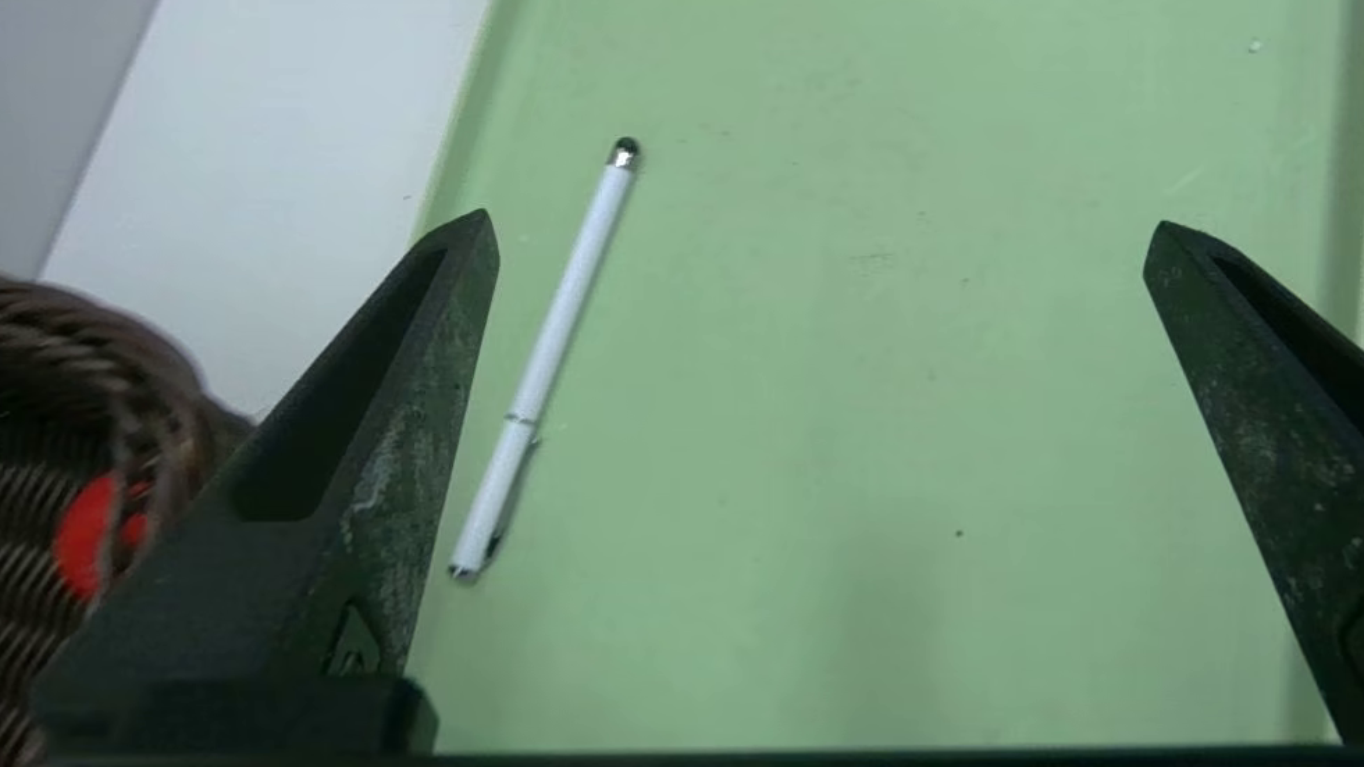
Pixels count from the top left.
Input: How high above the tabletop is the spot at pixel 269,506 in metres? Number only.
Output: 0.183
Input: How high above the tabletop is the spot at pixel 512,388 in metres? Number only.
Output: 0.000
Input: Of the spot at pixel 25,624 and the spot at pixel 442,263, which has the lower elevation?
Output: spot at pixel 25,624
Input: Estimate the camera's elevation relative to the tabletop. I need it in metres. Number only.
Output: 0.249
